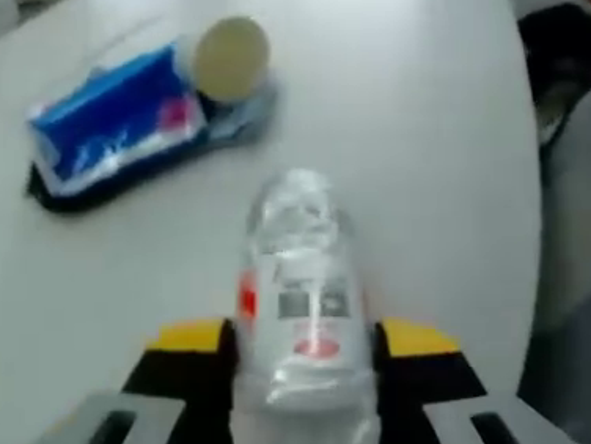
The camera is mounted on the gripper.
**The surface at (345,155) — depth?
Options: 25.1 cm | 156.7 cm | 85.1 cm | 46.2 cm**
25.1 cm

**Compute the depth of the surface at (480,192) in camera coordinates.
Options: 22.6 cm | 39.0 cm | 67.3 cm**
22.6 cm

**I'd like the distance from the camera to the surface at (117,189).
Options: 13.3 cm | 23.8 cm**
23.8 cm

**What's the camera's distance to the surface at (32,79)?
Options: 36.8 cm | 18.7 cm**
36.8 cm

